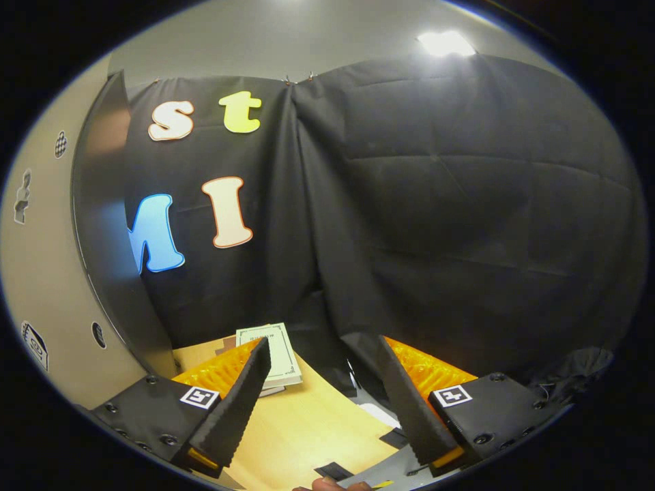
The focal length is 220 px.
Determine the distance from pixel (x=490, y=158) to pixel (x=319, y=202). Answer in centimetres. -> 64.3 cm
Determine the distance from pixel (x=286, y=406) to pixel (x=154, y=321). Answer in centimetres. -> 47.0 cm
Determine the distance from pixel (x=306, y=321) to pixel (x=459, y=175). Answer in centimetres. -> 90.9 cm
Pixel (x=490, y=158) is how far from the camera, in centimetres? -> 43.4 cm
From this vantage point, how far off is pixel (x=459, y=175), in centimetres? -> 51.3 cm
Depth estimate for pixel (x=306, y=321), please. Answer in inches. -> 37.7 in
